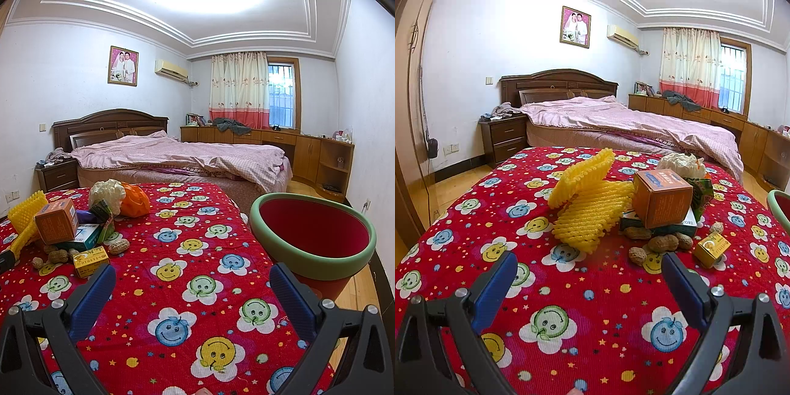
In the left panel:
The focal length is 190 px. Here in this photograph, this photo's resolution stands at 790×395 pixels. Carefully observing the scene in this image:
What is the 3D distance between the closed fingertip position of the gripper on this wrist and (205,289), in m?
0.059

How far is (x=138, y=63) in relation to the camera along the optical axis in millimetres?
2415

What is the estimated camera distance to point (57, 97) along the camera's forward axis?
4.963 ft

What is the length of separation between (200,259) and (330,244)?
33.7 cm

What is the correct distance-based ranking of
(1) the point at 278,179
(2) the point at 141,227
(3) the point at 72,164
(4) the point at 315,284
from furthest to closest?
(3) the point at 72,164, (1) the point at 278,179, (2) the point at 141,227, (4) the point at 315,284

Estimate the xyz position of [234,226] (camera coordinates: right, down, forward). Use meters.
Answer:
(0.056, 0.043, 0.278)

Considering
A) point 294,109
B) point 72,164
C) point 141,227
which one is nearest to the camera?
point 141,227

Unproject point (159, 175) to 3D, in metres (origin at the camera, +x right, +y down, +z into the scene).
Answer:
(-0.244, -0.142, 1.170)

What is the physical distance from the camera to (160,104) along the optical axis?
311.6 centimetres

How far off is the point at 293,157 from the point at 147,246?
10.579 ft

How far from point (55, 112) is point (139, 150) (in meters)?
1.221

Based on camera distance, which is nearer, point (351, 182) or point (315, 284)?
point (315, 284)

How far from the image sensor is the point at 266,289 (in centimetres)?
15.9

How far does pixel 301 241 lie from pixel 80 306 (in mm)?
459

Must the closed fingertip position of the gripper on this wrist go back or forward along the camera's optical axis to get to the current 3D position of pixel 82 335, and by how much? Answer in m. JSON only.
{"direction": "back", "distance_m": 0.073}

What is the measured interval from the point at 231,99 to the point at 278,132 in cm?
120.6

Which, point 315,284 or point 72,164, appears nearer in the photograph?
point 315,284

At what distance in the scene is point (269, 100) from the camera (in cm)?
304.0

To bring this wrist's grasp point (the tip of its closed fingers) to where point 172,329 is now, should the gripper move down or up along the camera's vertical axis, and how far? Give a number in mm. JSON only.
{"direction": "down", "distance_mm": 58}

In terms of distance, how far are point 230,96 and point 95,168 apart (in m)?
3.032

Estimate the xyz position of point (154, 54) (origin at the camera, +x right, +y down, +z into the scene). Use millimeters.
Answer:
(-748, -2647, 2626)

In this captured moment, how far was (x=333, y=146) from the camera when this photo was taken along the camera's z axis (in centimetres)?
206.0

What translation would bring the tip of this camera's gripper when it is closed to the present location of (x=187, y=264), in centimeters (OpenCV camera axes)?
(-0.8, 3.0, 7.6)

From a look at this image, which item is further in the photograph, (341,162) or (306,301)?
(341,162)

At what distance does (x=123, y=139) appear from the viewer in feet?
7.288

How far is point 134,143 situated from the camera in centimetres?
227.1

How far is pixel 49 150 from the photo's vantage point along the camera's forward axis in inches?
63.79
